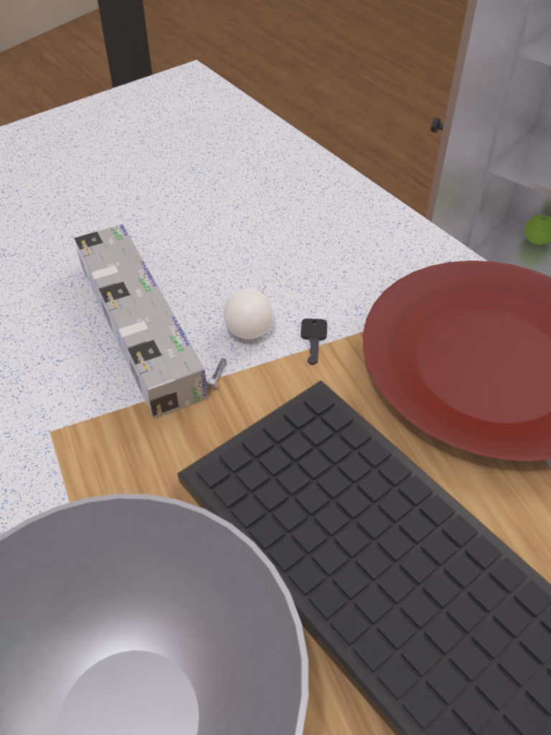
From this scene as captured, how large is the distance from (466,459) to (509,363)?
0.323 feet

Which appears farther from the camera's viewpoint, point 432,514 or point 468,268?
point 468,268

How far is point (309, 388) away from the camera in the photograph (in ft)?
1.755

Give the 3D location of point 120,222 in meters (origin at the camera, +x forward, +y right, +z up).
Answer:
(0.687, -0.147, 0.138)

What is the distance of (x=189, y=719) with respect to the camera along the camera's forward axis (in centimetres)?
39.4

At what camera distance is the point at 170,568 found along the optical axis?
42.1cm

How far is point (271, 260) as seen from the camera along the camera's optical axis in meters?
0.651

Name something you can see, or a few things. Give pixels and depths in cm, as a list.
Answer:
- bolt (214, 380): 54.8 cm
- ball (248, 314): 55.8 cm

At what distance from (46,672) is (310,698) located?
14.8 cm

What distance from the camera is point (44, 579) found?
0.407 m

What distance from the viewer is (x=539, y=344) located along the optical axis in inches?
22.77

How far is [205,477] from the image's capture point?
1.576ft

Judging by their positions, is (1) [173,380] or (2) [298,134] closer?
(1) [173,380]

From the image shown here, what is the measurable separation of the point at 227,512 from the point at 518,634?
7.36 inches

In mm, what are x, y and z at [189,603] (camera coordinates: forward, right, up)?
(421, -50, -137)

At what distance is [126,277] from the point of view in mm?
583

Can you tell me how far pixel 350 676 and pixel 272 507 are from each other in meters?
0.112

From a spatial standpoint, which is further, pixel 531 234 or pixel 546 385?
pixel 531 234
